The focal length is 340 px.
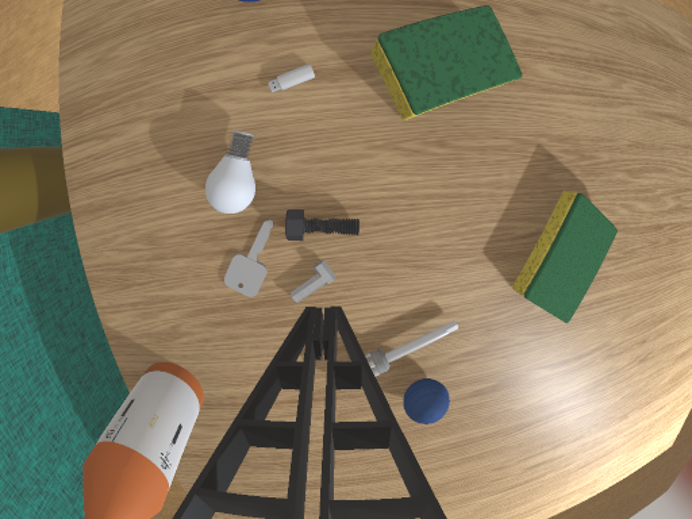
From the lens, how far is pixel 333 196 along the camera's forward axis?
0.763ft

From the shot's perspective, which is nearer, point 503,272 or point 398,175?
point 398,175

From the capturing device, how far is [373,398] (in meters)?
0.082

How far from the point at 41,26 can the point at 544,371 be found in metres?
1.915

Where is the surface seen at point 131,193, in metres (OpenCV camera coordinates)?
(-0.162, -0.049, 0.218)

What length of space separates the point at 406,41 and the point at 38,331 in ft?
2.141

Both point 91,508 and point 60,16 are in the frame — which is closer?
point 91,508

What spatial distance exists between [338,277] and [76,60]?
0.937 feet

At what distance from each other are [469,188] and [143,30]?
278 mm

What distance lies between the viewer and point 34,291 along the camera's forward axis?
404mm

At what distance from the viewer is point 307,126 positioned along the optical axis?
21.8 centimetres

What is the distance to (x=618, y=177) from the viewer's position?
0.245m

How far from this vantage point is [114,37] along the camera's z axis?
0.181 meters

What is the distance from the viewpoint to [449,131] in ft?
0.740

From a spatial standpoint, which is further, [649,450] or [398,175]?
[649,450]

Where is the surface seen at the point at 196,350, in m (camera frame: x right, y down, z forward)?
(-0.124, 0.076, 0.257)

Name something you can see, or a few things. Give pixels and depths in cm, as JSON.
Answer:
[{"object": "ball", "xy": [426, 400], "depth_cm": 24.8}, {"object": "screwdriver", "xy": [383, 360], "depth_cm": 25.2}, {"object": "plug", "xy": [292, 77], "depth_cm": 20.0}, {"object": "bulb", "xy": [233, 177], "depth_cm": 19.4}, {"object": "bolt", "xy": [303, 225], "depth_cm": 22.2}, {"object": "hex key", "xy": [314, 281], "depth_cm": 24.0}]

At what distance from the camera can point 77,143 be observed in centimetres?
20.1
